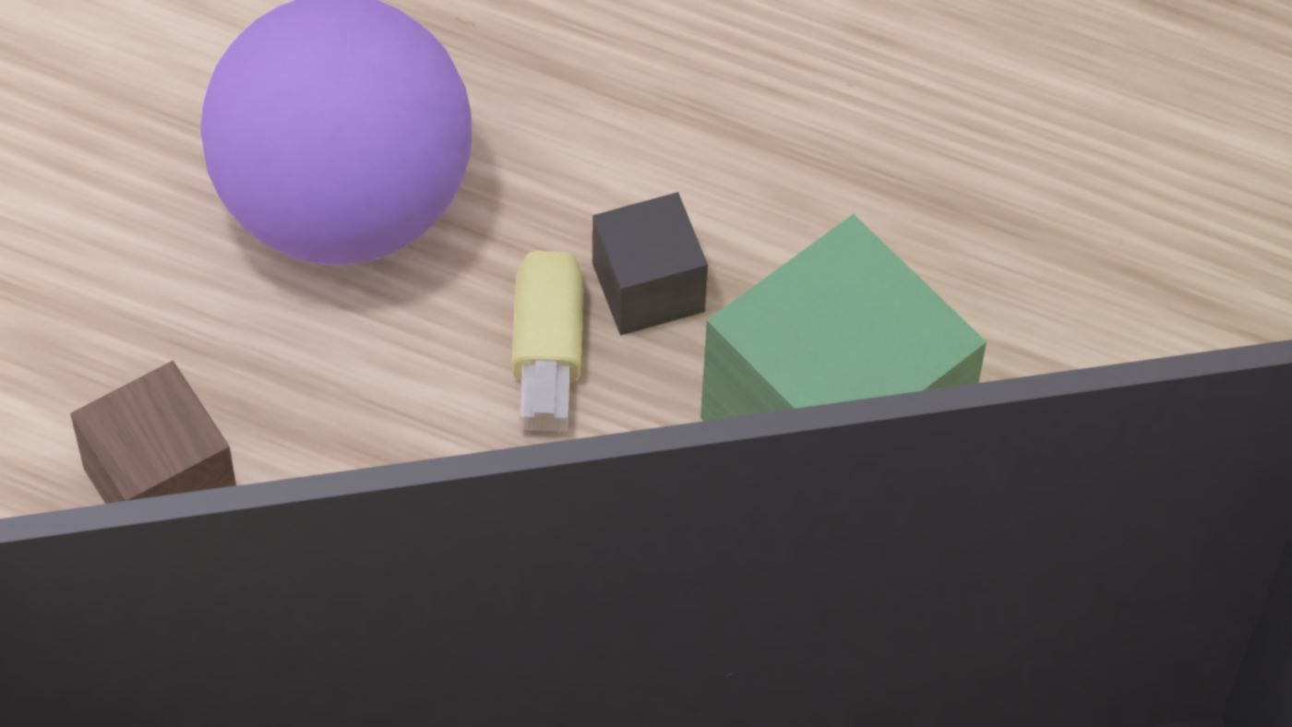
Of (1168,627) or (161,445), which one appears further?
(161,445)

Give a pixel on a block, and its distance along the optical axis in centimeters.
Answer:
(649,263), 87.7 centimeters

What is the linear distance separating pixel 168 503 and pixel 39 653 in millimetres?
57

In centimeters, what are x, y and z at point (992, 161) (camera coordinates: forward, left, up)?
(92.1, -8.9, 5.2)

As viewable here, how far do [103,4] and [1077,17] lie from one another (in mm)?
257

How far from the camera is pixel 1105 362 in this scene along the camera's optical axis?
89.1 cm

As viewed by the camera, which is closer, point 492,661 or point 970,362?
point 492,661

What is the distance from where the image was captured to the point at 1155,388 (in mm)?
694

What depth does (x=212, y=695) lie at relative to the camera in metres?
0.74

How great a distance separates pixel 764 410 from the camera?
845 millimetres

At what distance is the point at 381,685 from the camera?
75.0 cm

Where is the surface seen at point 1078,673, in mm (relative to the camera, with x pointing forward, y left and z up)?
(805, -97, -70)

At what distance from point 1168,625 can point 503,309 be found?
198mm

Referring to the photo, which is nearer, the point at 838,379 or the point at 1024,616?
the point at 1024,616

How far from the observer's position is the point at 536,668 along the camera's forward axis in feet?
2.48

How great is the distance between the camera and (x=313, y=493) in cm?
67.6

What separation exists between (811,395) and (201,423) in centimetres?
14.4

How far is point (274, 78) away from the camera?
853mm

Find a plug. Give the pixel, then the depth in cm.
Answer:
(547, 337), 87.7 cm
